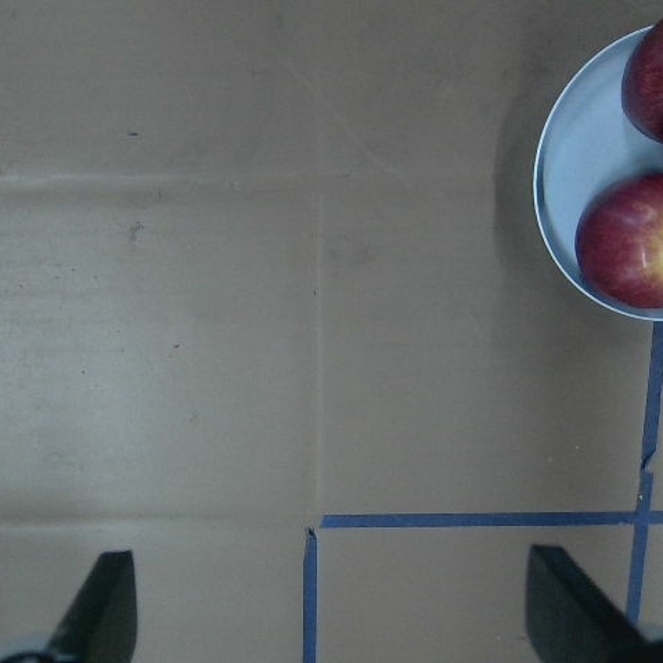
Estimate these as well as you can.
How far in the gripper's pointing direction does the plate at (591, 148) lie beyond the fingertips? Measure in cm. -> The plate at (591, 148) is 26.7 centimetres ahead.
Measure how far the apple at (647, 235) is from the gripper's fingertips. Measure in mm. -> About 296 millimetres.
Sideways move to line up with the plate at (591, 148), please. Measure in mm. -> 185 millimetres to the right or so.
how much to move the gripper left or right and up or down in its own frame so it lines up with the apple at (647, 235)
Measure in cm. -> Shift 19.0 centimetres to the right and 9.1 centimetres up.
